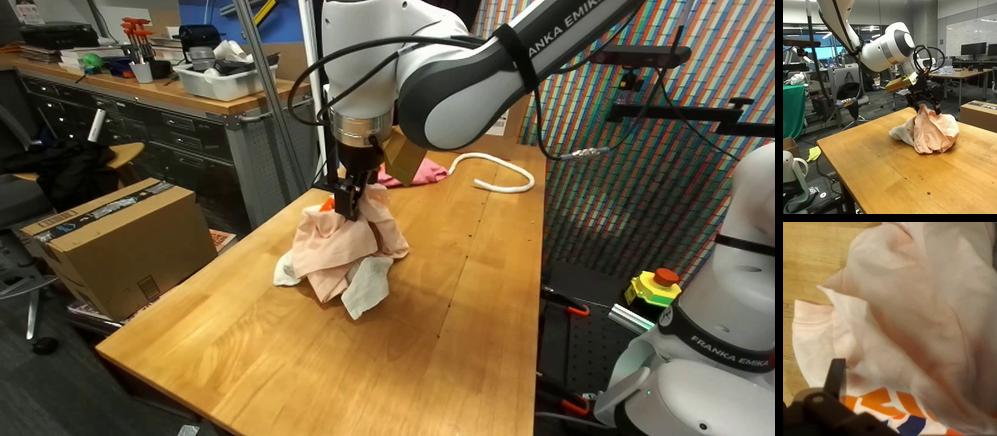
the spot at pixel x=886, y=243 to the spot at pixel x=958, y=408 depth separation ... 56 millimeters
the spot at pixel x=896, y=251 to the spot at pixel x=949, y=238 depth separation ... 31 millimeters
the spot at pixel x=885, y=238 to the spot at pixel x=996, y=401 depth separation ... 56 millimeters
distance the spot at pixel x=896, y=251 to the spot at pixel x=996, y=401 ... 106 millimeters
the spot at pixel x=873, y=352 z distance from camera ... 157 millimeters
